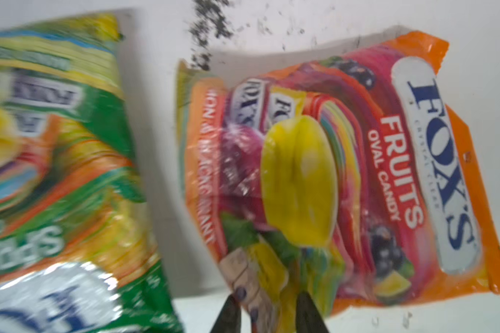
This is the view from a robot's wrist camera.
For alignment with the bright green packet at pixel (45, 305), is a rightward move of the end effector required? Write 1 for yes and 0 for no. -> 0
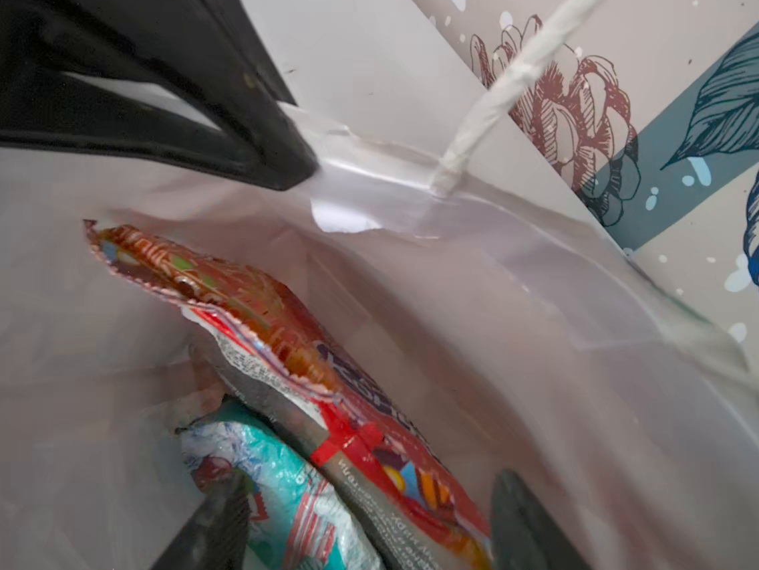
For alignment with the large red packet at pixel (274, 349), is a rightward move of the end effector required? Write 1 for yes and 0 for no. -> 0
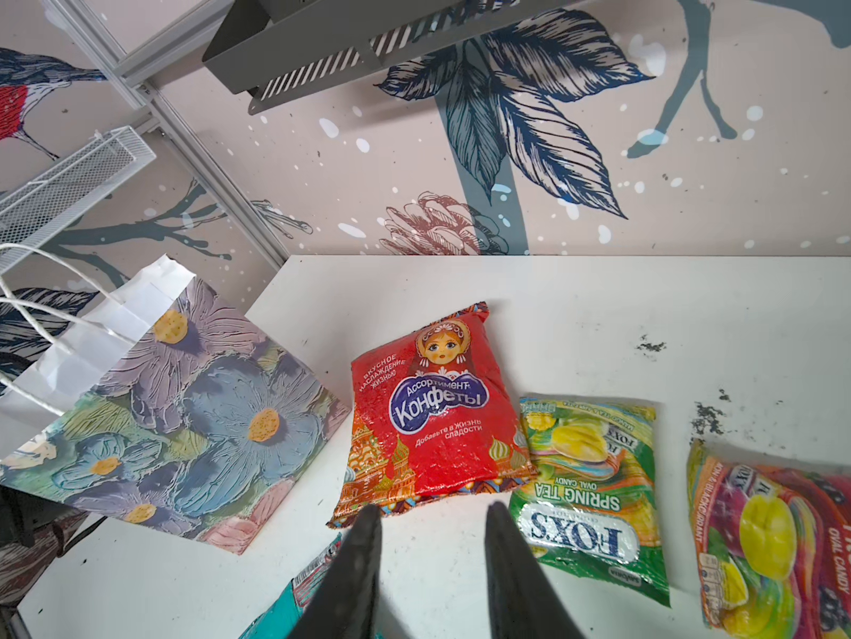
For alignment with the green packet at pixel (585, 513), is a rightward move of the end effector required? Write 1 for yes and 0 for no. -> 1
